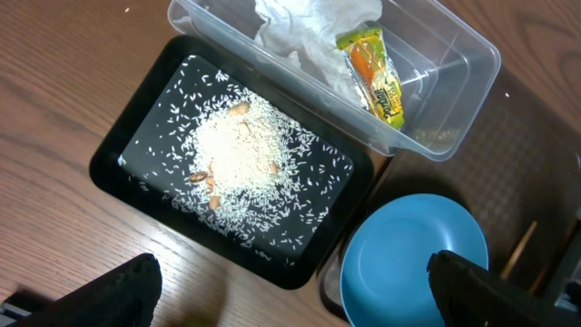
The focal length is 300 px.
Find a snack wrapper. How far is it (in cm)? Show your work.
Position in the image: (369, 63)
Opposite edges: (357, 87), (396, 72)
Span in pixels = √((396 − 357)² + (87 − 72)²) = 42 px
Real span ≈ 5.1 cm
Depth = focal length × real span / span in pixels = 300 × 5.1 / 42 = 36.4 cm
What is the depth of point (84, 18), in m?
0.320
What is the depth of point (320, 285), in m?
0.390
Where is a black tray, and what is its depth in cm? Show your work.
Position in the image: (115, 181)
Opposite edges: (131, 100), (343, 227)
Span in pixels = √((343 − 131)² + (227 − 100)²) = 247 px
Real span ≈ 29.4 cm
Depth = focal length × real span / span in pixels = 300 × 29.4 / 247 = 35.7 cm
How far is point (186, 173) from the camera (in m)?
0.348
